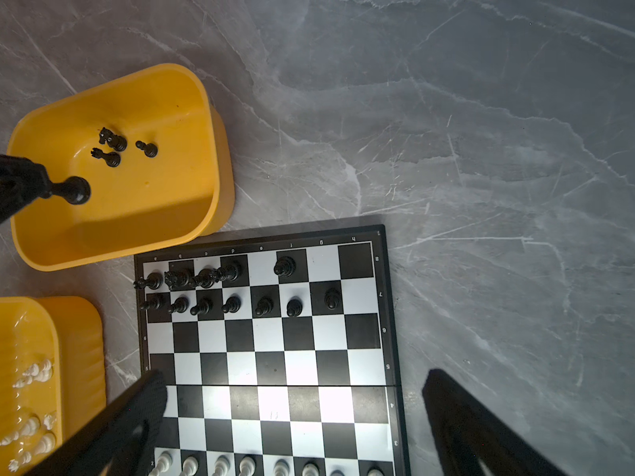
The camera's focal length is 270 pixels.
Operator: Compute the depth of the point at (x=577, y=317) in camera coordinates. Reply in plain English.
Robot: Its depth is about 26.3 centimeters.
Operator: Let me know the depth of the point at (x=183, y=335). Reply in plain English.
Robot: Looks like 28.7 centimeters.
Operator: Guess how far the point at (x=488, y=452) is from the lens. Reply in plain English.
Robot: Maybe 7.0 centimeters.
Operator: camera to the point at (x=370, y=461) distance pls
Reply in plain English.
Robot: Roughly 26.4 centimeters.
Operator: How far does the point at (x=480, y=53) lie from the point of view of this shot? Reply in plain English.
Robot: 27.4 centimeters from the camera.
